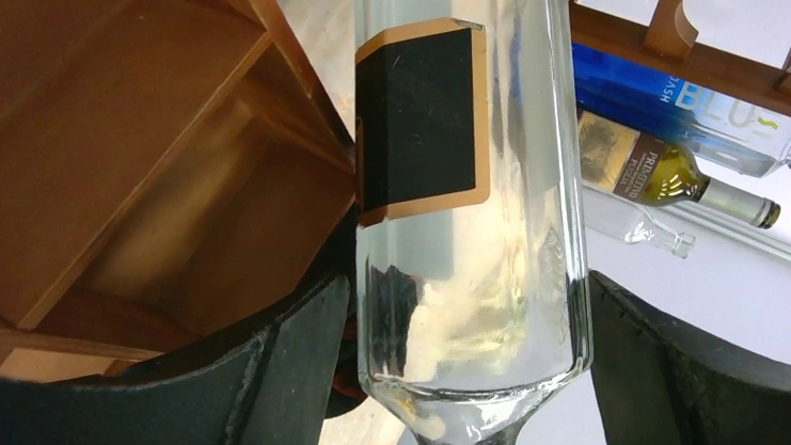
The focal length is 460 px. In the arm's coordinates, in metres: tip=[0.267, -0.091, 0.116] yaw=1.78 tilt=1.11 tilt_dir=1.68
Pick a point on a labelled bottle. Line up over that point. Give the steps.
Labelled bottle: pixel (639, 167)
Going straight down, the gripper lands at: (221, 166)
Error right in the image ~ 0.277 m
Error up in the image ~ -0.204 m
Image right, in the arm's axes = (cos(yaw), sin(yaw)) = (cos(1.78), sin(1.78)) = (-0.208, 0.978)
Image up, in the arm's axes = (-sin(yaw), cos(yaw)) = (-0.978, -0.208)
Move = error right * image right + error up * image up = 0.277 * (-0.208, 0.978) + (-0.204) * (-0.978, -0.208) = (0.142, 0.313) m
Target = tip + move = (0.267, -0.091) + (0.142, 0.313) = (0.409, 0.222) m
Length of the move = sqrt(0.142**2 + 0.313**2) = 0.344 m
Lined up before the move (within 0.02 m)? 0.344 >= 0.02, so no
